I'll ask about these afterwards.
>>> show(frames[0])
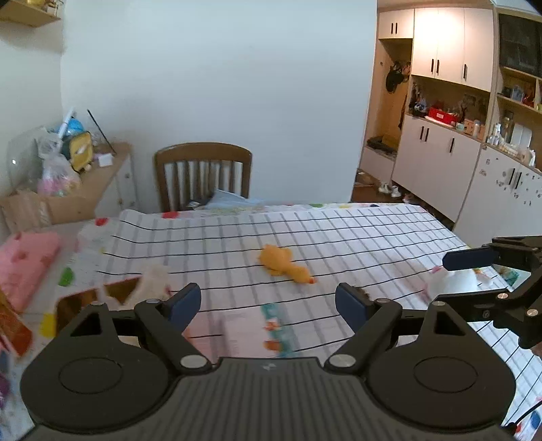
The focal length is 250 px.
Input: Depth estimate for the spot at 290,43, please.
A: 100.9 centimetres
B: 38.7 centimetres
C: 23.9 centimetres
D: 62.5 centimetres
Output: A: 100.9 centimetres
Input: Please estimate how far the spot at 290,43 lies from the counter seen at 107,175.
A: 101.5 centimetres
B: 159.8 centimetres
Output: A: 101.5 centimetres
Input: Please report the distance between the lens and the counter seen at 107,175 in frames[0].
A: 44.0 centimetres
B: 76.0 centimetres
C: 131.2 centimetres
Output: B: 76.0 centimetres
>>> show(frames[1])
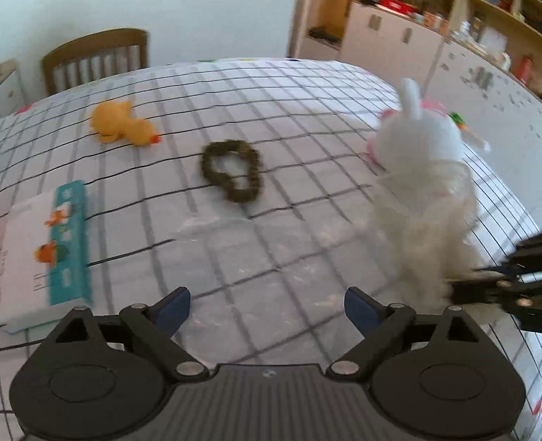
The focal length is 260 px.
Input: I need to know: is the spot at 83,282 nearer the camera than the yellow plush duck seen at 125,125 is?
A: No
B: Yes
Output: B: Yes
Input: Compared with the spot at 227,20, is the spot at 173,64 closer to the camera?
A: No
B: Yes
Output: B: Yes
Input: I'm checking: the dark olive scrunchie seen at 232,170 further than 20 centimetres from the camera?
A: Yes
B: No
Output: A: Yes
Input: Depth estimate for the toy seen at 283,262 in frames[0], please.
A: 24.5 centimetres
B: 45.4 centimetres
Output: B: 45.4 centimetres
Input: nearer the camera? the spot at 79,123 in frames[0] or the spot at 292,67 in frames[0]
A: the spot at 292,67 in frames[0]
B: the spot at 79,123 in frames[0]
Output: B: the spot at 79,123 in frames[0]
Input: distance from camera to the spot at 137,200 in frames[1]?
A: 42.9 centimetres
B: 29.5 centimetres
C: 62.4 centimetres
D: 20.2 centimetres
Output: D: 20.2 centimetres
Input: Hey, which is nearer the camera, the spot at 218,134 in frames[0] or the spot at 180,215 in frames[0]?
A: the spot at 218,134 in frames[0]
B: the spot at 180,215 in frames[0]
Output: B: the spot at 180,215 in frames[0]
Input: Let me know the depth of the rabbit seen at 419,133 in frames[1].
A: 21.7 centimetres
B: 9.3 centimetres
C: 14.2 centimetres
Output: A: 21.7 centimetres
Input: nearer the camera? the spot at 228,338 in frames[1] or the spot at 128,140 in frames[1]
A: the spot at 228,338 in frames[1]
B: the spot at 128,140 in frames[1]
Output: A: the spot at 228,338 in frames[1]
